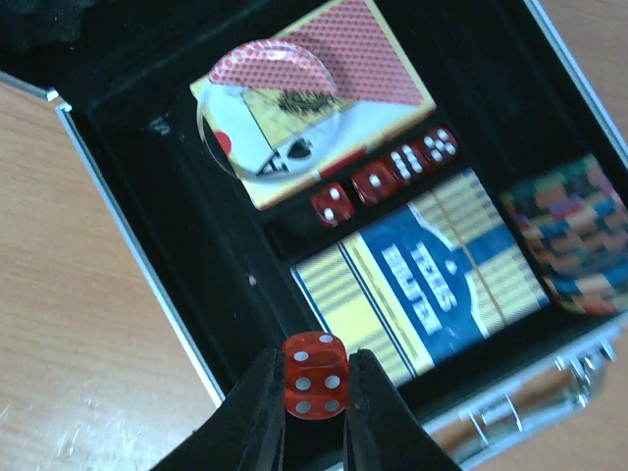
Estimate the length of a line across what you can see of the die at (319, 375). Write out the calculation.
Real size ≈ 1.2 cm
Endpoints: (285, 375), (347, 375)
Size in the image = 347 − 285 = 62 px
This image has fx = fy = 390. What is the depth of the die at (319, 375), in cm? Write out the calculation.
Distance from the camera = focal length × real size ÷ size in the image = 390 × 1.2 ÷ 62 = 7.5 cm
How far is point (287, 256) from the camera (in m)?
0.179
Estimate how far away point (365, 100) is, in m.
0.167
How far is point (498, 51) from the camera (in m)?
0.177
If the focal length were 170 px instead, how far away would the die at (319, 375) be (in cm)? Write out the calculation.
Distance from the camera = focal length × real size ÷ size in the image = 170 × 1.2 ÷ 62 = 3.3 cm
